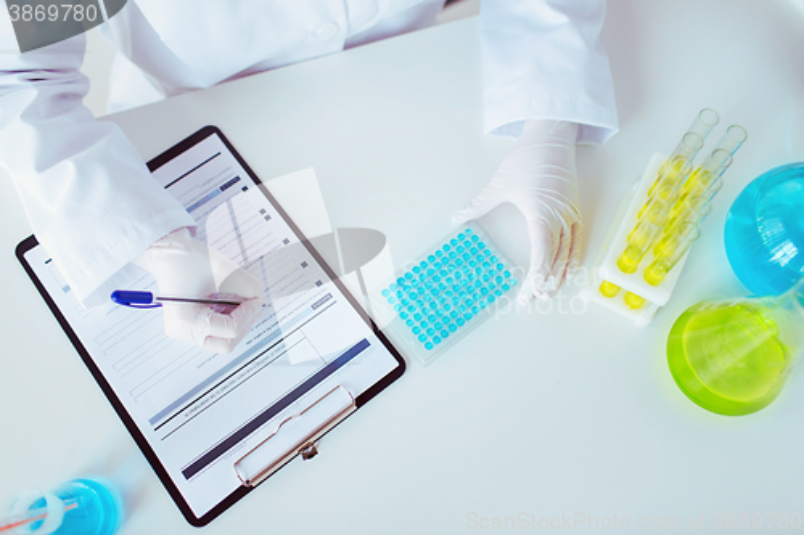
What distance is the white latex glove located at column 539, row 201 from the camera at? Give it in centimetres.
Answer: 61.6 cm.
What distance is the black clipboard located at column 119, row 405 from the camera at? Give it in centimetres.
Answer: 56.8 cm.
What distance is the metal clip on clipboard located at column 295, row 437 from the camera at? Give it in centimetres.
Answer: 55.6 cm.
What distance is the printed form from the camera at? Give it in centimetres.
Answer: 57.7 cm.
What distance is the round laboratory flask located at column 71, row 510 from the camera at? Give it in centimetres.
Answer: 52.0 cm.
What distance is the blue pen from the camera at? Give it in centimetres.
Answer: 57.0 cm.
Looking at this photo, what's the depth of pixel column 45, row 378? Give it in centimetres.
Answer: 58.6 cm.
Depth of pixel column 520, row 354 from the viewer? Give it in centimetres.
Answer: 59.4 cm.
